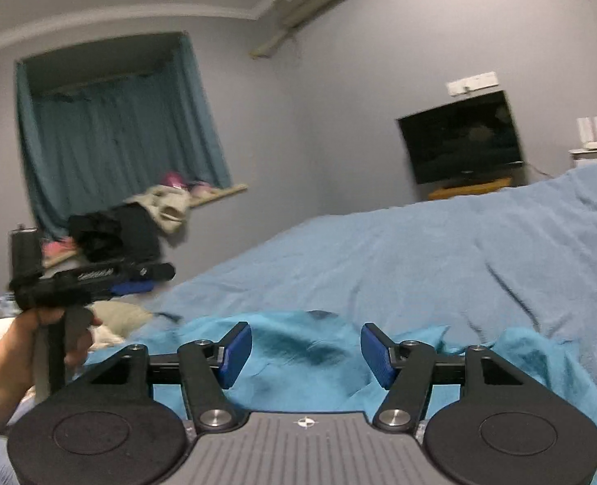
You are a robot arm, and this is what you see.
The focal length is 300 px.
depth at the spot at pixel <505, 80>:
5 feet
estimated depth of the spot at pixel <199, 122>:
8 feet
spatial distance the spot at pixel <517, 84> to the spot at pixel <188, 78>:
9 feet
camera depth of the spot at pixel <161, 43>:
7 feet
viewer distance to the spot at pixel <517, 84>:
5 feet
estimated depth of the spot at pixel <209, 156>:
8 feet
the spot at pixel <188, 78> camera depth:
8 feet
